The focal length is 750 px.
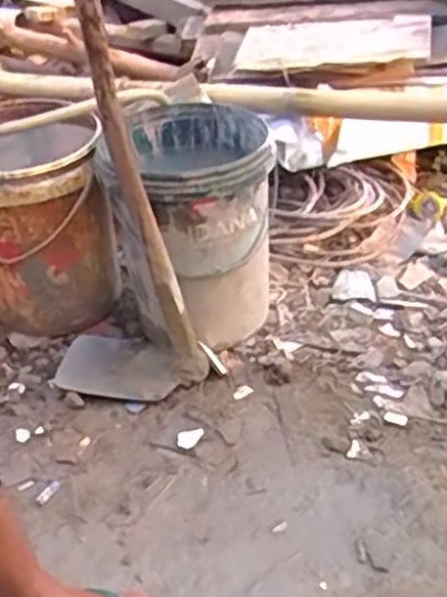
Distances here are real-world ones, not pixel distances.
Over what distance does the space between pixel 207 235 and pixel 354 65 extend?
816 mm

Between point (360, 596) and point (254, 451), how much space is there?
0.314 m

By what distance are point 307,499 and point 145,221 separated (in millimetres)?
508

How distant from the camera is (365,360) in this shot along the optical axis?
1.397m

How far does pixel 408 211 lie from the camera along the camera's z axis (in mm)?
1803

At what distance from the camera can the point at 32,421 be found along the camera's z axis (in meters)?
1.311

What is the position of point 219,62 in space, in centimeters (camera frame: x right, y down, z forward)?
(-0.7, -61.0, 205.9)

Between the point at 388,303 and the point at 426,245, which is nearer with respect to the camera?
the point at 388,303

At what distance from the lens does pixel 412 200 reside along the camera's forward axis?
1.799 metres

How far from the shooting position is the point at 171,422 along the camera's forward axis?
1289 mm

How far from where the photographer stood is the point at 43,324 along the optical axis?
1470 mm

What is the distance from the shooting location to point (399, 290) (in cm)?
152.5

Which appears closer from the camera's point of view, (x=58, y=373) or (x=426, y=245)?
(x=58, y=373)

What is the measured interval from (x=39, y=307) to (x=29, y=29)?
133.1cm

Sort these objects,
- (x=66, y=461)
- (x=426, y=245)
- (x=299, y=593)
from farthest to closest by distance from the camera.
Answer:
(x=426, y=245) → (x=66, y=461) → (x=299, y=593)

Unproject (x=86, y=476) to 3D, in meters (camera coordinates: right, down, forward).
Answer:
(-0.221, 0.288, 1.196)

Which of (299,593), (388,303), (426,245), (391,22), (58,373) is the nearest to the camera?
(299,593)

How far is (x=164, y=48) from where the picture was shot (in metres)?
2.294

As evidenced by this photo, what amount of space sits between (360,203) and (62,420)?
80.2 centimetres

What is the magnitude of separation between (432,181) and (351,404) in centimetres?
78.7

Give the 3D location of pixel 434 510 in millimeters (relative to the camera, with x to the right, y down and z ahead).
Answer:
(325, 326, 1110)

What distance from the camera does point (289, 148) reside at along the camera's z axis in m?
1.724

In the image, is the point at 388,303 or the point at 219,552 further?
the point at 388,303
